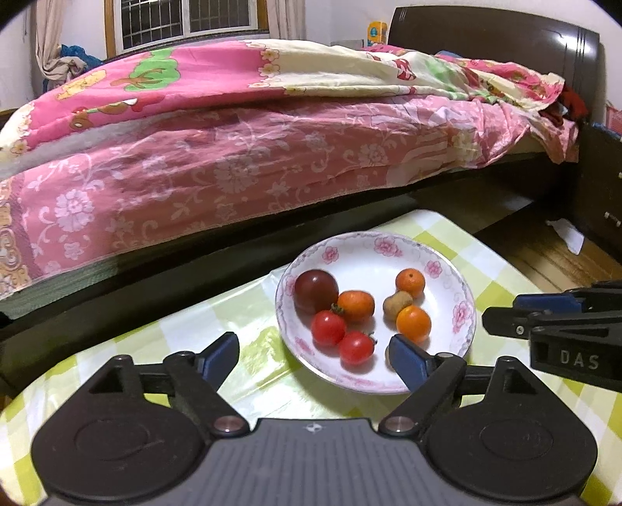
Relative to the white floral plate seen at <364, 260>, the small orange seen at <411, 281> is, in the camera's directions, 4.0 centimeters right, 2.2 centimeters down and 4.6 centimeters back.
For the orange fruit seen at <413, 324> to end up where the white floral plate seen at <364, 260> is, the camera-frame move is 2.8 centimeters left, 5.5 centimeters up and 8.7 centimeters forward.
